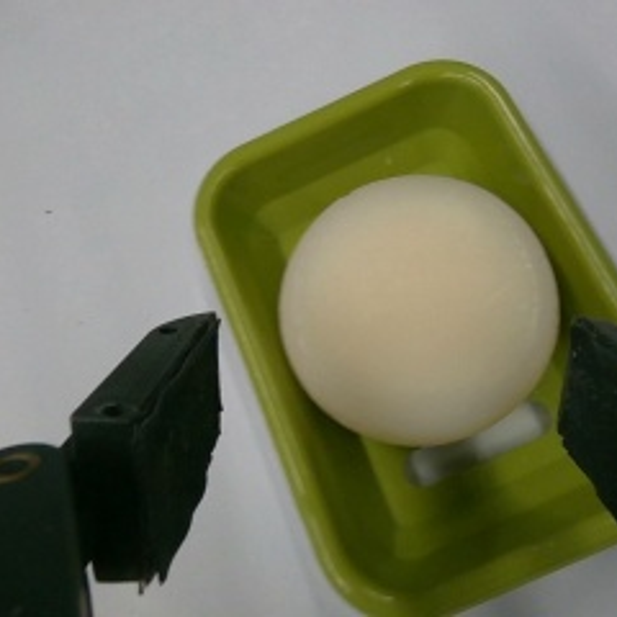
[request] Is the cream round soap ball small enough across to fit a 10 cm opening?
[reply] Yes.
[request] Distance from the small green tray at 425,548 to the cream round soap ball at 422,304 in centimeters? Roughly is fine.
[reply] 6 cm.
